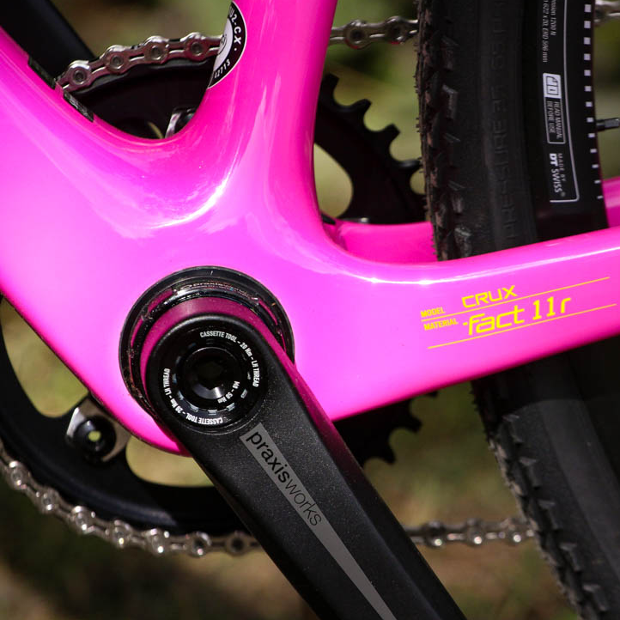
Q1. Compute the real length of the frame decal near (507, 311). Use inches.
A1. 2.8 inches

